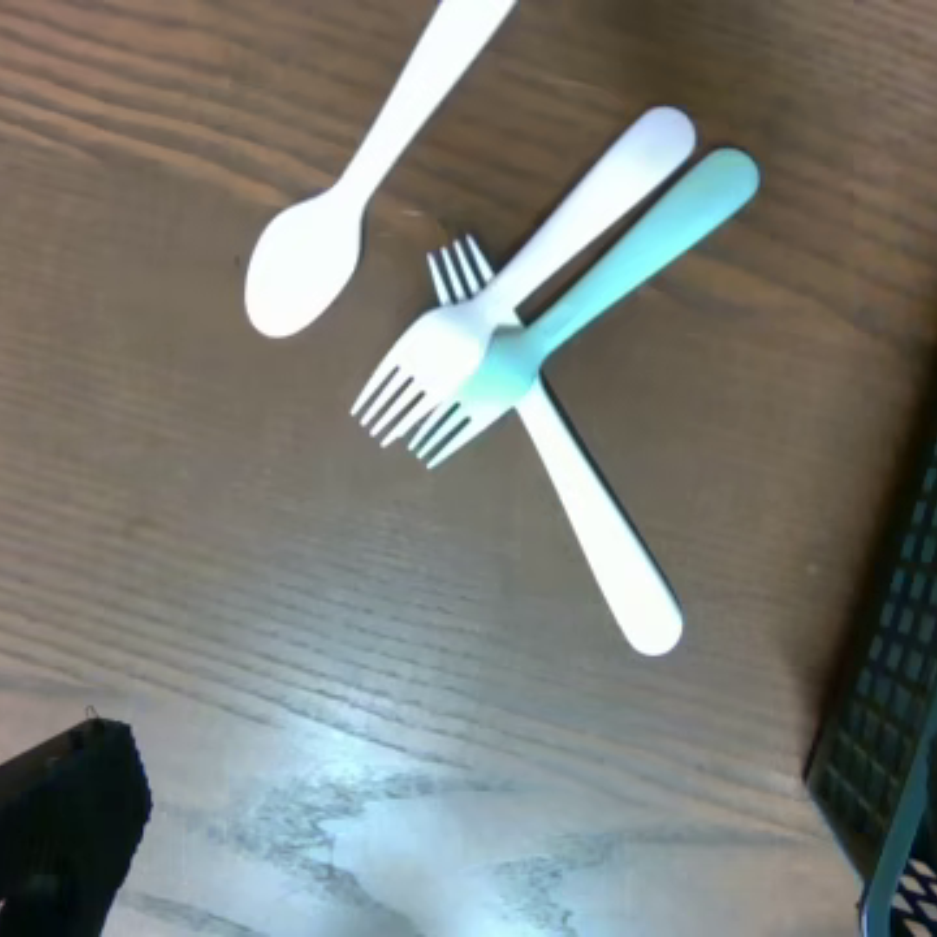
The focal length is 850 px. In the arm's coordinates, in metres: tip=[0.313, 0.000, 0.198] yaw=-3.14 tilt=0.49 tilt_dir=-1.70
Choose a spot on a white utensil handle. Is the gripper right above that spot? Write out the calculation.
White utensil handle: at (628, 573)
Spot straight below the gripper: (481, 579)
Error right in the image ≈ 0.052 m
Error up in the image ≈ 0.002 m
Image right, in the arm's axes = (cos(yaw), sin(yaw)) = (cos(-3.14), sin(-3.14)) = (-1.000, -0.002)
Image up, in the arm's axes = (-sin(yaw), cos(yaw)) = (0.002, -1.000)
Move = error right · image right + error up · image up = 0.052 · (-1.000, -0.002) + 0.002 · (0.002, -1.000) = (-0.052, -0.002) m
Goal = tip + move = (0.313, 0.000) + (-0.052, -0.002) = (0.261, -0.002) m
Distance to move = √((-0.052)² + (-0.002)²) = 0.052 m
Lined up (within 0.02 m)? 0.052 ≥ 0.02, so no
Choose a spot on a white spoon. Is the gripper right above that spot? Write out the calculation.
White spoon: at (303, 261)
Spot straight below the gripper: (481, 579)
Error right in the image ≈ -0.065 m
Error up in the image ≈ 0.110 m
Image right, in the arm's axes = (cos(yaw), sin(yaw)) = (cos(-3.14), sin(-3.14)) = (-1.000, -0.002)
Image up, in the arm's axes = (-sin(yaw), cos(yaw)) = (0.002, -1.000)
Move = error right · image right + error up · image up = -0.065 · (-1.000, -0.002) + 0.110 · (0.002, -1.000) = (0.065, -0.110) m
Goal = tip + move = (0.313, 0.000) + (0.065, -0.110) = (0.378, -0.110) m
Distance to move = √(0.065² + (-0.110)²) = 0.128 m
Lined up (within 0.02 m)? 0.128 ≥ 0.02, so no
